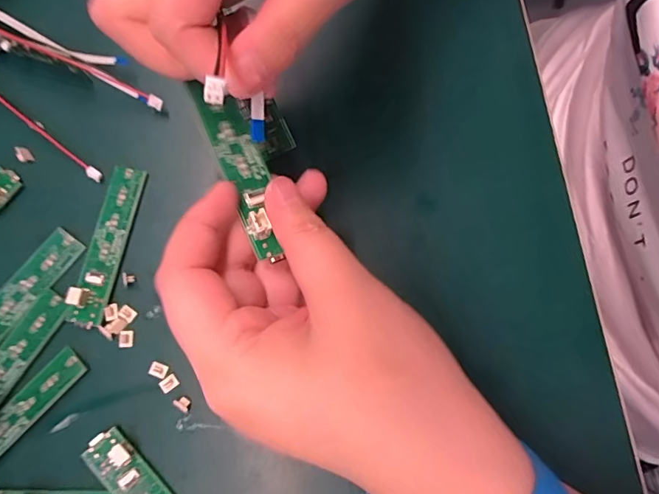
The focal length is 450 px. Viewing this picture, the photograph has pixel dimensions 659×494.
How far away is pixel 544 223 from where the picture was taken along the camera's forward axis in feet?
0.781

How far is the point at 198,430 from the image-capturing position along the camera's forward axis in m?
0.209

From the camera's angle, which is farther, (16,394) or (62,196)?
(62,196)

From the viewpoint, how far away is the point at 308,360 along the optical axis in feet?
0.415

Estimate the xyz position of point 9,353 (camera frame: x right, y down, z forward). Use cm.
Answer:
(-15.6, 5.2, 21.7)

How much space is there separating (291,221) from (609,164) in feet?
0.580

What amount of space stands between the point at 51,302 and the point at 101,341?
32 mm

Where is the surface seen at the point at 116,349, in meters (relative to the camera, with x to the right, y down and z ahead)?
(-0.106, 0.051, 0.221)

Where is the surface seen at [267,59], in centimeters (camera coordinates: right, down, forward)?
(-2.1, -6.2, 14.9)

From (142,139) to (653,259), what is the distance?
0.255 metres

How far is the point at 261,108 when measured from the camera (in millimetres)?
157

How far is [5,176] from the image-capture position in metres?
0.237

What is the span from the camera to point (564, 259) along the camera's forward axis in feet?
0.770

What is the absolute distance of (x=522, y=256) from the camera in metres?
0.234

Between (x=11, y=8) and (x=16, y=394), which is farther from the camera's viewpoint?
(x=11, y=8)

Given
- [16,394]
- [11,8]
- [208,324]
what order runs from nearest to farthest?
[208,324] → [16,394] → [11,8]

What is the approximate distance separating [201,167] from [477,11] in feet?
0.608

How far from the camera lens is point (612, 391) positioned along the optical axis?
20.6 cm

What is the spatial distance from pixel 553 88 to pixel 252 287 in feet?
0.905

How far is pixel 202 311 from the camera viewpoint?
0.130 m

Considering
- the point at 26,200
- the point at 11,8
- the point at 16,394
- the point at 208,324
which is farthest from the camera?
the point at 11,8

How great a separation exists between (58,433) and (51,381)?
0.025 m

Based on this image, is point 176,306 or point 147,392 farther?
point 147,392
